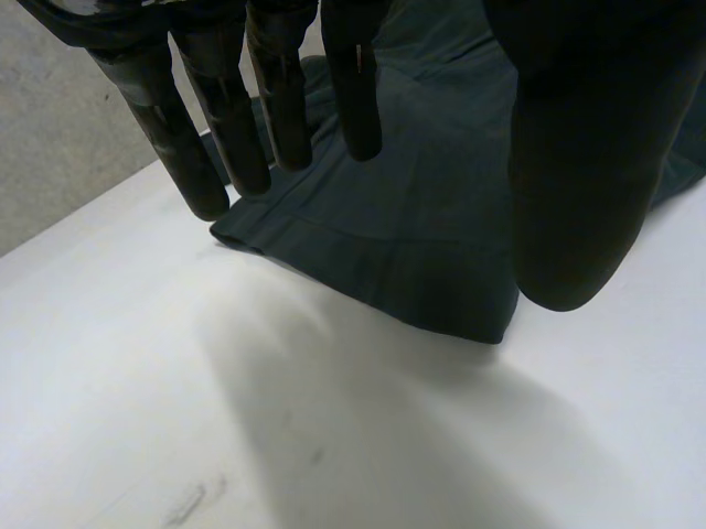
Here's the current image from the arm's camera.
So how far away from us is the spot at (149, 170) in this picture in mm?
The z-distance from the camera to the spot at (149, 170) is 607mm.

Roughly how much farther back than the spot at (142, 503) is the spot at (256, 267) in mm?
The depth gap between the spot at (142, 503) and the farther spot at (256, 267) is 107mm.

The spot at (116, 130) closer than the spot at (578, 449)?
no

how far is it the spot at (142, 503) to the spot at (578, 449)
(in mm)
The Euclidean distance from the spot at (142, 503) to the spot at (578, 449) measures 168mm.

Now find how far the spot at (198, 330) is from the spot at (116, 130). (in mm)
The estimated distance from the spot at (198, 330) to the spot at (116, 130) is 473mm.

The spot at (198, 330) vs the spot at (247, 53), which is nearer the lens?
Between the spot at (198, 330) and the spot at (247, 53), the one that comes first in depth is the spot at (198, 330).

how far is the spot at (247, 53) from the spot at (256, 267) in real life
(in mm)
The spot at (256, 267) and the spot at (247, 53) sit about 497mm from each other.

